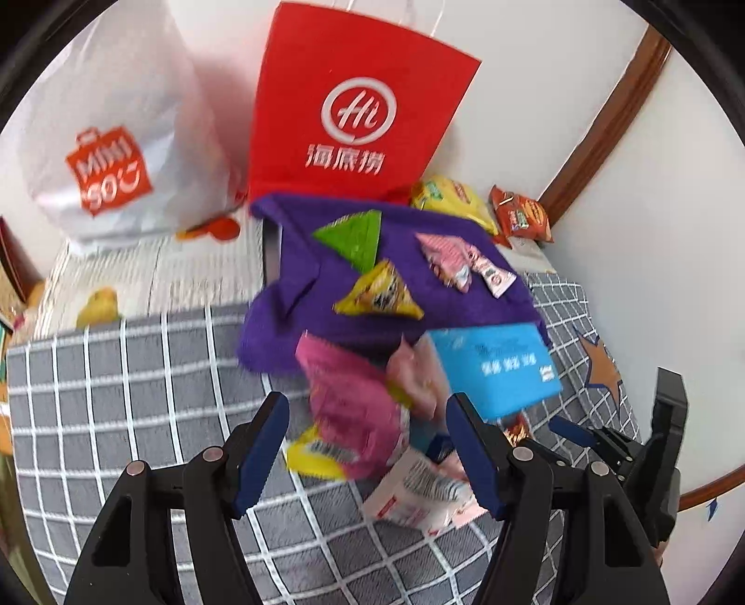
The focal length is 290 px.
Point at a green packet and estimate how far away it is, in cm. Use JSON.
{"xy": [354, 240], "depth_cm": 29.9}
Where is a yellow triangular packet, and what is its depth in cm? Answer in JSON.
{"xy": [380, 293], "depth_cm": 26.0}
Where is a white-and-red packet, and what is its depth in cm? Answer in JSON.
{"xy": [419, 494], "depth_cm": 17.6}
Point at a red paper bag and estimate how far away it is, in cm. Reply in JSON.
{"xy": [359, 107], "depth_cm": 24.8}
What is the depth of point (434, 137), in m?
0.298
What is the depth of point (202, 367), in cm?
20.5
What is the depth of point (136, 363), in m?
0.182
